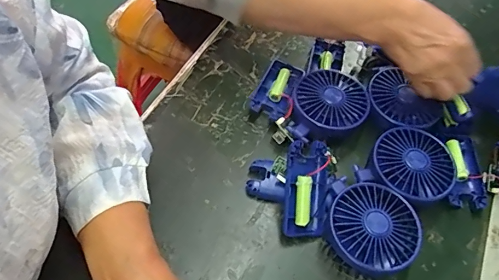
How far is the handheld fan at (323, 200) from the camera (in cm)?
40.8
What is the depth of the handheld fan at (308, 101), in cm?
49.0
